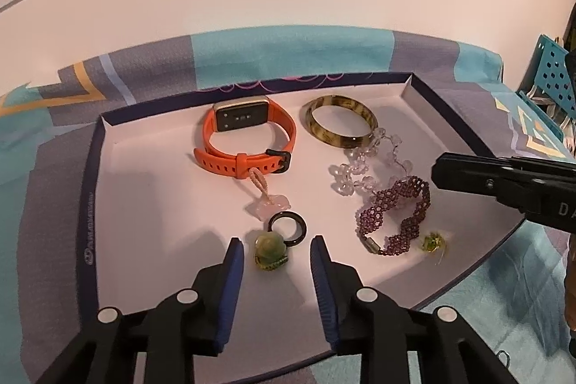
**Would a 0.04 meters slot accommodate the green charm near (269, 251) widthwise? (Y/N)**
Y

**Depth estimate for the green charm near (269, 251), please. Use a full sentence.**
From the lens, the green charm near (269, 251) is about 0.137 meters away.

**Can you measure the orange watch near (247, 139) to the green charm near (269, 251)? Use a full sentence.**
The segment joining the orange watch near (247, 139) and the green charm near (269, 251) has a length of 0.093 meters.

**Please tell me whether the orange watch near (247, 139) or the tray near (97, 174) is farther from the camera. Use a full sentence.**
Of the orange watch near (247, 139) and the tray near (97, 174), the camera is farther from the orange watch.

